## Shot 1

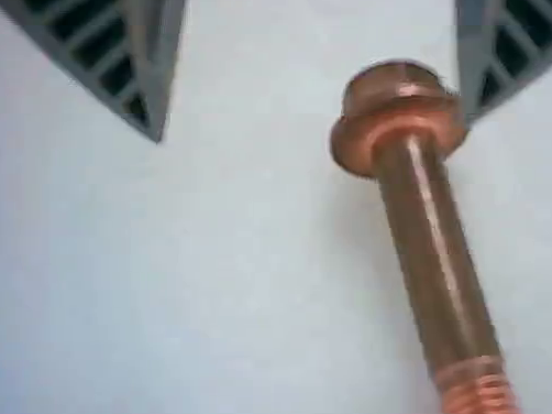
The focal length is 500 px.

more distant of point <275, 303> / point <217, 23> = Point <275, 303>.
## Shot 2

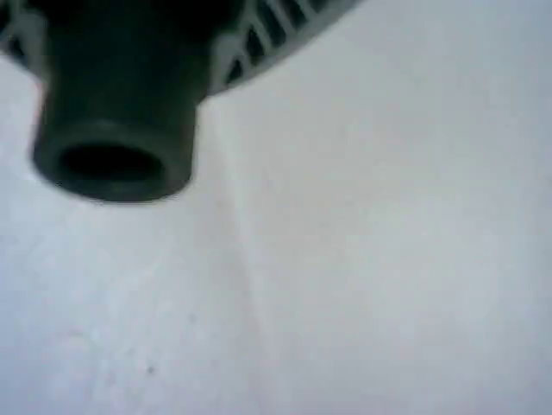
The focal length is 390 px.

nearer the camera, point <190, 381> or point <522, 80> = Point <522, 80>.
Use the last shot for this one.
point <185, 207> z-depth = 23.9 cm.
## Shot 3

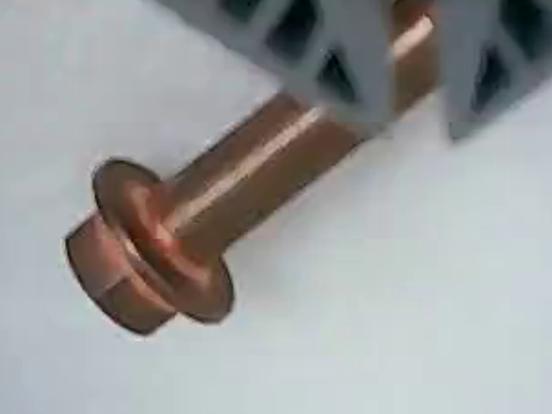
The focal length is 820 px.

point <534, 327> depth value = 22.2 cm.
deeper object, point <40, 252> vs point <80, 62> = Point <80, 62>.
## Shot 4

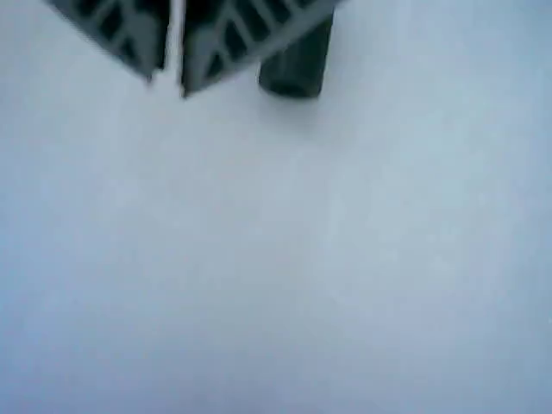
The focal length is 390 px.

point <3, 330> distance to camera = 27.1 cm.
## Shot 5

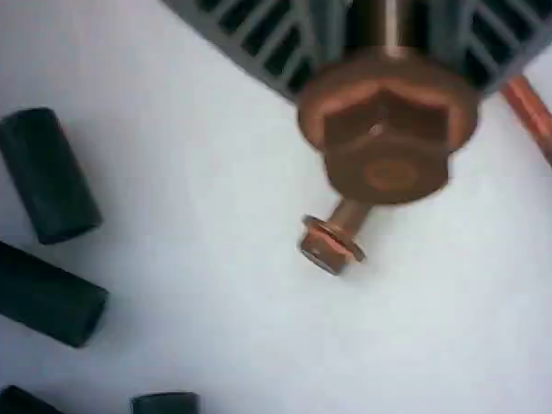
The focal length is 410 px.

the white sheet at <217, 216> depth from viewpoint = 27.7 cm.
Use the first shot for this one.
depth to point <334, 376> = 21.7 cm.
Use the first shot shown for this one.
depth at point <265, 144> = 17.3 cm.
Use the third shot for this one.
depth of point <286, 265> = 22.2 cm.
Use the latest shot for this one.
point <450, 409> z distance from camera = 27.7 cm.
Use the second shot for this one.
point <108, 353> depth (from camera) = 24.5 cm.
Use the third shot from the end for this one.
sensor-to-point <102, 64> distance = 25.0 cm.
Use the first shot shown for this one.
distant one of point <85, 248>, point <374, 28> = Point <85, 248>.
